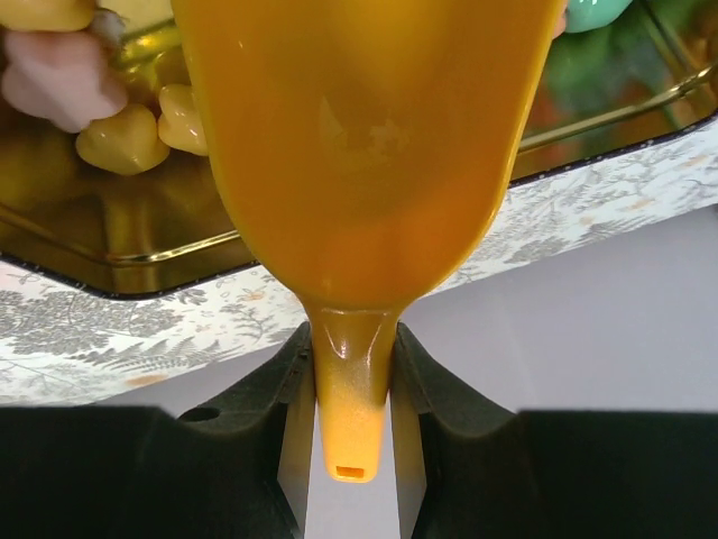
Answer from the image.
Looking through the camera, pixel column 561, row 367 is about 43 cm away.
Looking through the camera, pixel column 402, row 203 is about 9 cm away.
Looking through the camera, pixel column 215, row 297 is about 29 cm away.
